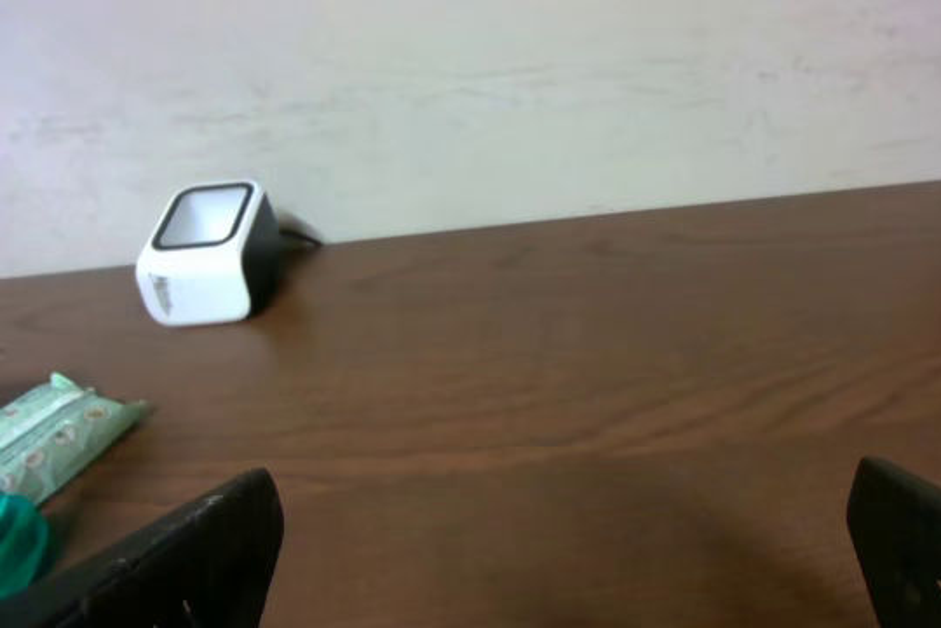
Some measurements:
The gap from the gripper tips to the small packet is around 0.381 m.
